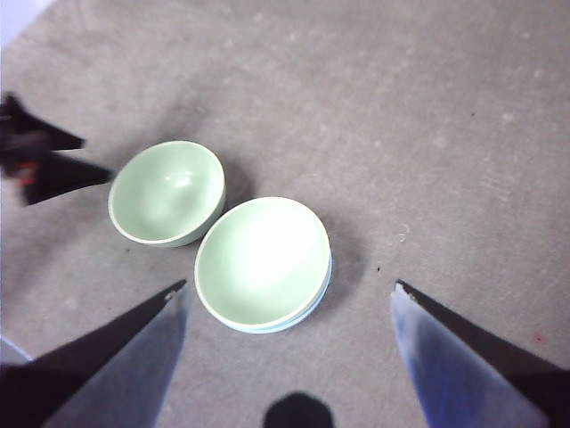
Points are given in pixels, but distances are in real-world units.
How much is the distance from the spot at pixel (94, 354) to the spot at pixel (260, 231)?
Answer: That's roughly 368 millimetres.
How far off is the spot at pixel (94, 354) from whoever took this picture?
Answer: The camera is 83 millimetres from the spot at pixel (94, 354).
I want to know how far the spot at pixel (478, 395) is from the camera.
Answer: I'd estimate 84 millimetres.
